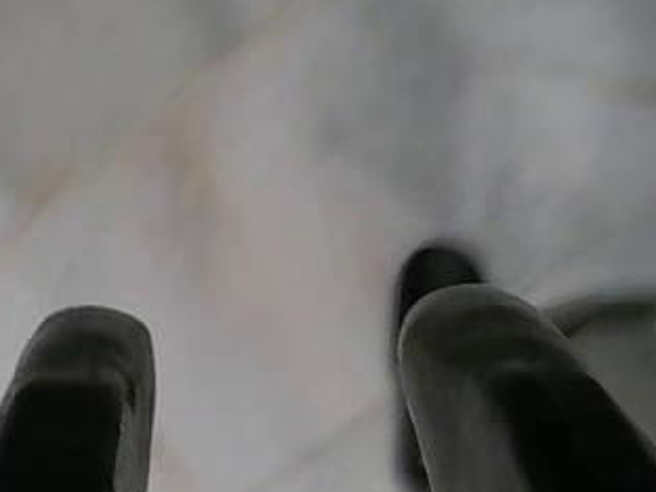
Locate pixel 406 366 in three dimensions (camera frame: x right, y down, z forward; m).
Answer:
(0.010, 0.015, 0.109)

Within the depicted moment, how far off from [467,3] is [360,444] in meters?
0.33

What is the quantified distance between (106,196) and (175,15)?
0.14 m

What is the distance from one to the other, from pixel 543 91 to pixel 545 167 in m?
0.05

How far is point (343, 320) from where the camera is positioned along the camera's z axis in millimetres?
628

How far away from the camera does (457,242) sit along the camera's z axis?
0.63 meters

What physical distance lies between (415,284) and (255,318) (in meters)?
0.12

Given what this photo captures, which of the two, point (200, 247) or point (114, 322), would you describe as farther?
point (200, 247)

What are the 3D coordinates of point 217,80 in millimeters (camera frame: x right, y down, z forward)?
(-81, -120, 620)

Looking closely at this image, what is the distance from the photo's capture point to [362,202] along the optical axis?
0.62 meters

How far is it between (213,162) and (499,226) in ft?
0.69

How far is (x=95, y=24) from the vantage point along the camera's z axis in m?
0.62

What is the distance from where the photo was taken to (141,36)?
0.62m

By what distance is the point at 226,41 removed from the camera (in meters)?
0.62

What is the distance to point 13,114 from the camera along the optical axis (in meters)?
0.62

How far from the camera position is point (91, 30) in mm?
617

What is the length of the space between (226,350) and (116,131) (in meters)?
0.18

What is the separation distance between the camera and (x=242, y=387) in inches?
24.81

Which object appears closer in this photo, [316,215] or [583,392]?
[583,392]

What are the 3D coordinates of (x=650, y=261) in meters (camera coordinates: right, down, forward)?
(0.224, 0.012, 0.626)

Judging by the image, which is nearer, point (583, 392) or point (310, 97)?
point (583, 392)
